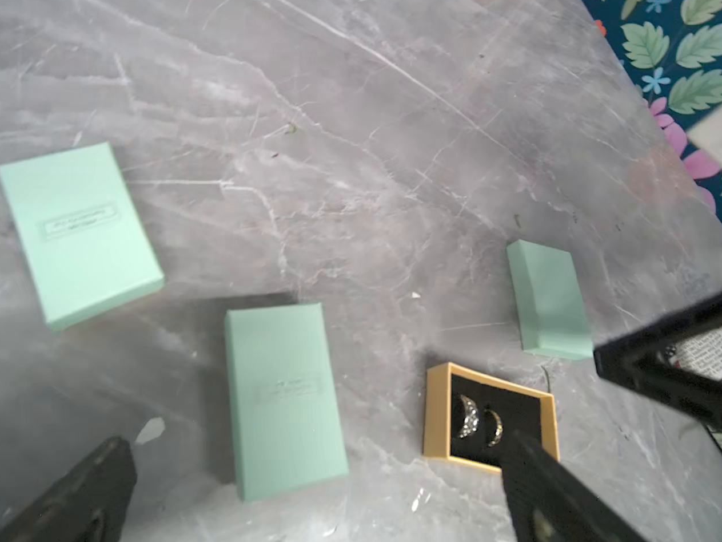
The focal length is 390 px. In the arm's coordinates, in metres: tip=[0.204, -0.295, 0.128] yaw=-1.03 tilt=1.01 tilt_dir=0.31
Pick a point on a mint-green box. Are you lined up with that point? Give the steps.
Mint-green box: at (283, 400)
Going straight down, the gripper lands at: (255, 459)
Offset right in the image: about 0.011 m
Offset up in the image: about 0.022 m
Image right, in the arm's axes = (cos(yaw), sin(yaw)) = (cos(-1.03), sin(-1.03)) = (0.515, -0.857)
Image up, in the arm's axes = (-sin(yaw), cos(yaw)) = (0.857, 0.515)
Move = offset right * image right + offset up * image up = 0.011 * (0.515, -0.857) + 0.022 * (0.857, 0.515) = (0.025, 0.002) m
Target = tip + move = (0.204, -0.295) + (0.025, 0.002) = (0.229, -0.293) m
Distance to move = sqrt(0.025^2 + 0.002^2) = 0.025 m
Lined up (within 0.02 m)? 0.025 >= 0.02, so no
